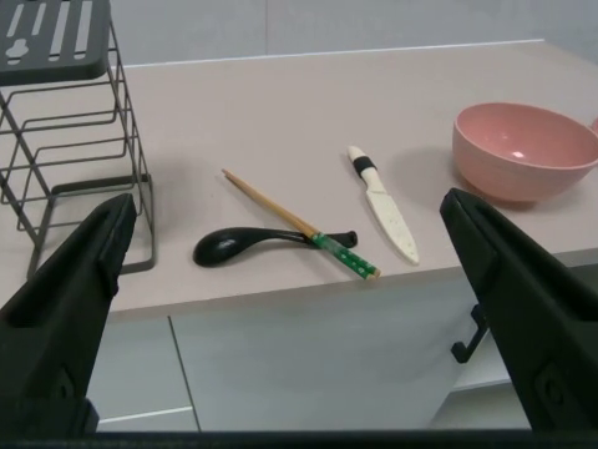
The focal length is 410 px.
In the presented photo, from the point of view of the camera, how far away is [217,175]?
0.508 metres

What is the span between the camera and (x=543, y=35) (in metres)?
0.985

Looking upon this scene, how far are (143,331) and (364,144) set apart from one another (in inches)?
14.89

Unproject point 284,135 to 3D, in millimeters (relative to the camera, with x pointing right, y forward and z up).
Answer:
(-22, 592, 127)

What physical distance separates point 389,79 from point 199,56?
14.66 inches

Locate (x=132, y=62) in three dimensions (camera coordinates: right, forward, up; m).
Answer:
(-0.329, 0.786, 0.318)

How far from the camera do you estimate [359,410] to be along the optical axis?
0.625 metres

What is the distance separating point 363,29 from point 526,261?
86.7 centimetres

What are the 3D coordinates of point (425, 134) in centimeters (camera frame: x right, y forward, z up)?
(18.1, 61.4, 13.0)

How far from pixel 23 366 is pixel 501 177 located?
46.8cm

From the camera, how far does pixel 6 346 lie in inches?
2.71

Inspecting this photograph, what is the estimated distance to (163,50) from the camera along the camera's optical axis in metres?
0.787

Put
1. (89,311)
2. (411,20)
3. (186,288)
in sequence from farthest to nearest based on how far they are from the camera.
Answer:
(411,20) → (186,288) → (89,311)

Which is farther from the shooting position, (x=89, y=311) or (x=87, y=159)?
(x=87, y=159)

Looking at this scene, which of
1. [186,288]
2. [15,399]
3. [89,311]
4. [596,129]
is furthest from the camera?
[596,129]

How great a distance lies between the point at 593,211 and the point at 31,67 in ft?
1.844

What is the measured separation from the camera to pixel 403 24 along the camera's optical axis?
2.879 feet

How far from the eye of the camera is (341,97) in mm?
701

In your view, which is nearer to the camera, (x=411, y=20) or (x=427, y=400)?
(x=427, y=400)

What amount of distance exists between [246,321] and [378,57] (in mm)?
669

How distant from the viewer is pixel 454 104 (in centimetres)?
70.2

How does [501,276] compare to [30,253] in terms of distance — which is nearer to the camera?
[501,276]

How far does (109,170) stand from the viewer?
1.671ft
